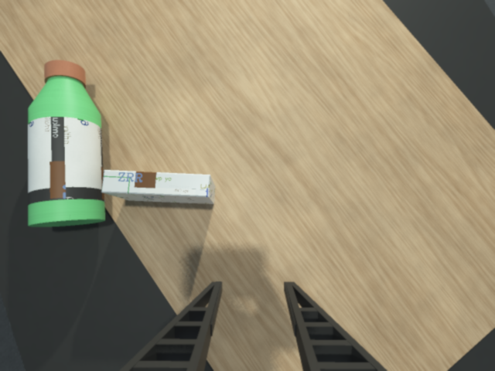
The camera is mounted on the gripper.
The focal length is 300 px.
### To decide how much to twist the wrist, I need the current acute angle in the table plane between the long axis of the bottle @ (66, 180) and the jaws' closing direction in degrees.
83

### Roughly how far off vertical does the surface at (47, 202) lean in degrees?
88

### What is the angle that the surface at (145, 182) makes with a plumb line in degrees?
90

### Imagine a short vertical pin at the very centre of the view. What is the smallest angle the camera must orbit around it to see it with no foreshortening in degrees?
81

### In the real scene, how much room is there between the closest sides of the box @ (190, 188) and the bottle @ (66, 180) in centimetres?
1.3

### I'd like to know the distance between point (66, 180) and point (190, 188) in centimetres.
9.1

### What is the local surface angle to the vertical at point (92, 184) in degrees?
23

